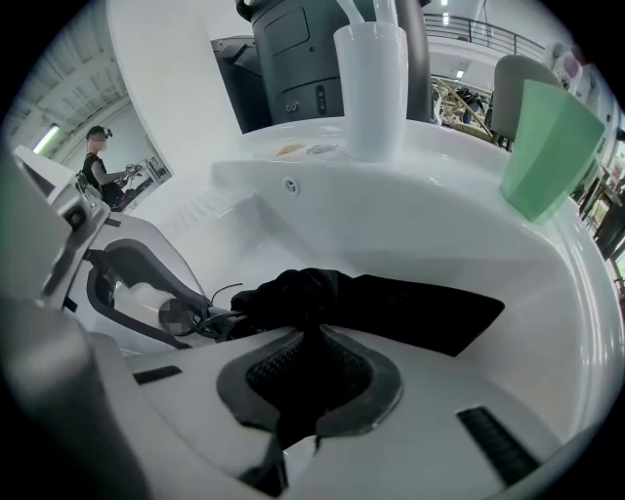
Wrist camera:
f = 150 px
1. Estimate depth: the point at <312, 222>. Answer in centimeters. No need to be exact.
20 cm or so.
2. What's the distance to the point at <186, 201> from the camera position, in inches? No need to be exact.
The depth is 11 in.
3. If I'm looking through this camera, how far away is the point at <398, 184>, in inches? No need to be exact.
Around 4 in.
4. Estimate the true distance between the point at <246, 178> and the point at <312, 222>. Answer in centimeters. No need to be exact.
Roughly 15 cm in a straight line.
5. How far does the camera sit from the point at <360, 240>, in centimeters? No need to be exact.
I'd say 17 cm.
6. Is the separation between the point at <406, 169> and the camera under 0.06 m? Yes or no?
no
